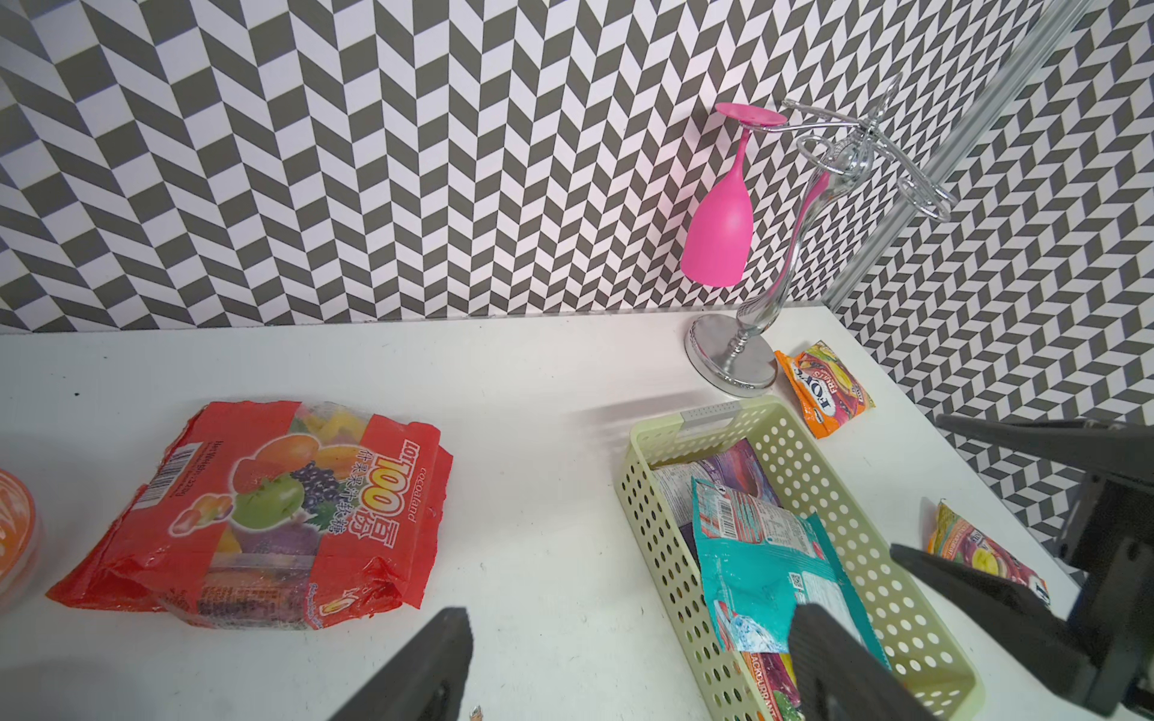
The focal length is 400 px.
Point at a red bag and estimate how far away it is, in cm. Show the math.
Position in the image: (282, 521)
Edges: (234, 627), (268, 403)
Size in pixels = √((268 − 234)² + (627 − 403)²) = 227 px
Physical size ≈ 15.2 cm
Depth = focal length × physical size ÷ size in pixels = 400 × 15.2 ÷ 227 = 26.8 cm
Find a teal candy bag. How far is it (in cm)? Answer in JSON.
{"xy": [771, 566], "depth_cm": 35.0}
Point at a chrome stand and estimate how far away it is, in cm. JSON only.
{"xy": [727, 349], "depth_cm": 61.0}
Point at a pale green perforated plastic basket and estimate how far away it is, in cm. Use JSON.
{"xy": [683, 437], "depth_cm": 42.2}
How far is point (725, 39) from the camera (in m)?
0.404
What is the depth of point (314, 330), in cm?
44.1
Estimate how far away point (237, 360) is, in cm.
39.5
